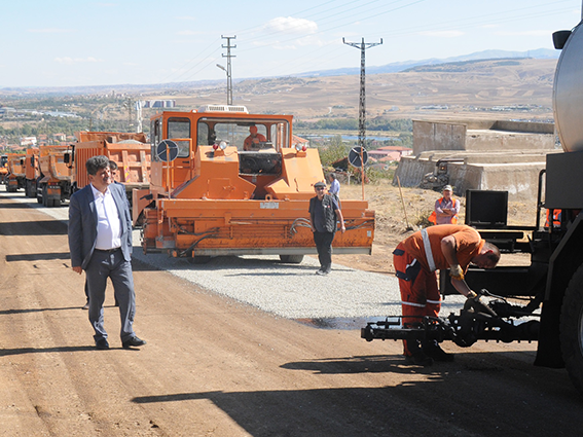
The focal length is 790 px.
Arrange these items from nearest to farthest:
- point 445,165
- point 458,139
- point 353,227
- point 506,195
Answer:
point 506,195 → point 353,227 → point 445,165 → point 458,139

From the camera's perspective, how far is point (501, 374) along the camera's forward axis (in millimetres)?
6551

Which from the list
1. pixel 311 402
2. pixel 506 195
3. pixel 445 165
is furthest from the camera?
pixel 445 165

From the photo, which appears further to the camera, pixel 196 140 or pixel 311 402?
pixel 196 140

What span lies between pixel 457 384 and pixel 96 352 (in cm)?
337

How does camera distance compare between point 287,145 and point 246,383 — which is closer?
point 246,383

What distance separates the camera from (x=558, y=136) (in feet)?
20.4

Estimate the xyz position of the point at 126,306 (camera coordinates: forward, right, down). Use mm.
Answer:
(7615, -1587, 853)

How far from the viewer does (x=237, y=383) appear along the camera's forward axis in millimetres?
6348

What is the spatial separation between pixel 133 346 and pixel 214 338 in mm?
845

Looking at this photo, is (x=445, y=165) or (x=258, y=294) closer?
(x=258, y=294)

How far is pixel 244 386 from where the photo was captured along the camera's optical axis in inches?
246

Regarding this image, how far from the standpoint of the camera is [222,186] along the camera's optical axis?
1468cm

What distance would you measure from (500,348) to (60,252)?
11.1m

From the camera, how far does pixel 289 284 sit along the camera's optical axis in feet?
39.2

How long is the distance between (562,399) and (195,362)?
10.2ft

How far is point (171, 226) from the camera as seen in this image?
1372 cm

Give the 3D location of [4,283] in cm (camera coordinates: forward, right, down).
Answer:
(1209, -440, 99)

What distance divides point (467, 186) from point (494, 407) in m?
28.3

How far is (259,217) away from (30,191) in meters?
31.2

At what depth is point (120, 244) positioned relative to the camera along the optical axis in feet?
24.7

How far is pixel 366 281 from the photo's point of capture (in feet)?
40.6

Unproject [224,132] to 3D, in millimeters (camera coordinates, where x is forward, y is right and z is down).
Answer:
(15543, -1315, -1699)
